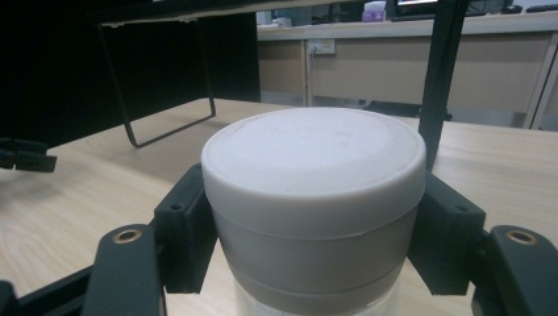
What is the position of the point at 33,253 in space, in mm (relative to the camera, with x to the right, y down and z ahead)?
(-244, 95, 283)

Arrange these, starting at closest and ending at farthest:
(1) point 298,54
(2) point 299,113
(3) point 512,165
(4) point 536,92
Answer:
(2) point 299,113 < (3) point 512,165 < (4) point 536,92 < (1) point 298,54

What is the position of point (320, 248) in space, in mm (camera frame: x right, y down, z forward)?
(9, 20, 63)

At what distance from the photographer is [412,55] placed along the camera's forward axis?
1.519 meters

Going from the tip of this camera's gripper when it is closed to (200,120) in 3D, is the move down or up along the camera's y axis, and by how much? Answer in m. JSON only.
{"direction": "up", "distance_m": 0.090}

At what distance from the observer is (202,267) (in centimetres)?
8.0

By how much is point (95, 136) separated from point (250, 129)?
2.087ft

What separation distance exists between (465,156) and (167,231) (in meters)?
0.458

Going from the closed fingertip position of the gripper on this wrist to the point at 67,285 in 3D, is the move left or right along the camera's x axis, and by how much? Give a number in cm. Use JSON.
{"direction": "left", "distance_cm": 5.6}

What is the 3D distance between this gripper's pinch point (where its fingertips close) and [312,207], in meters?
0.054

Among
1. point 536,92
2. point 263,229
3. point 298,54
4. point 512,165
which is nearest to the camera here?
point 263,229

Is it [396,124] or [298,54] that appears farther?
[298,54]

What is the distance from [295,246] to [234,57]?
1.587 metres

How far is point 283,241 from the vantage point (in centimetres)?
6.3

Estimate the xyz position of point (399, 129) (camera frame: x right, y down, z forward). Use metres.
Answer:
(0.035, -0.008, 0.083)

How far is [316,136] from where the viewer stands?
0.271 feet

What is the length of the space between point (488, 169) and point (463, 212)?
0.392m

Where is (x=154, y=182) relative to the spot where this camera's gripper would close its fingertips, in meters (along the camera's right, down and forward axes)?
(-0.184, 0.027, 0.290)

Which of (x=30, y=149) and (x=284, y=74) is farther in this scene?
(x=284, y=74)

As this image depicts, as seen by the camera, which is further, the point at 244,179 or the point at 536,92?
the point at 536,92

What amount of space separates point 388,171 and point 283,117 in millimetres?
45

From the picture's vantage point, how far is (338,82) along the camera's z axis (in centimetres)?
181.4

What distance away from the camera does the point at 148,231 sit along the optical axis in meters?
0.070

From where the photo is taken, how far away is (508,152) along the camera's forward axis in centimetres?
41.9

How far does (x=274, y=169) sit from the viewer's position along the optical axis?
0.068 metres

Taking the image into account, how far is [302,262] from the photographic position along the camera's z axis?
6.5 centimetres

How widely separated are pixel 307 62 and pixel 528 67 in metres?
1.130
